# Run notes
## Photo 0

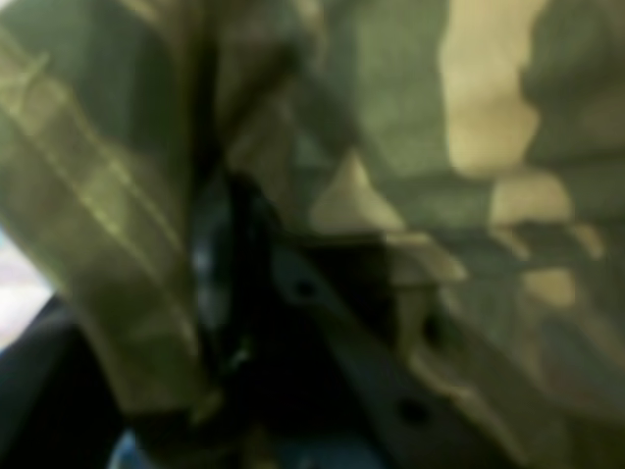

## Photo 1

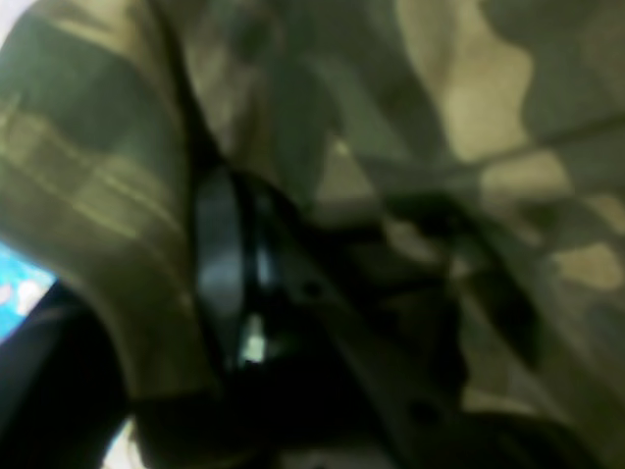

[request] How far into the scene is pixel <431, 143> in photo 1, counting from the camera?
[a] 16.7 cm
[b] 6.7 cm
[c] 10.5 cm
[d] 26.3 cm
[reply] [c] 10.5 cm
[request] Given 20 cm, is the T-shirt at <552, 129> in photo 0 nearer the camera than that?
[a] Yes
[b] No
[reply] [a] Yes
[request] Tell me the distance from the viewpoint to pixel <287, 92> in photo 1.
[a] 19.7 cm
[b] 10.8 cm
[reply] [b] 10.8 cm
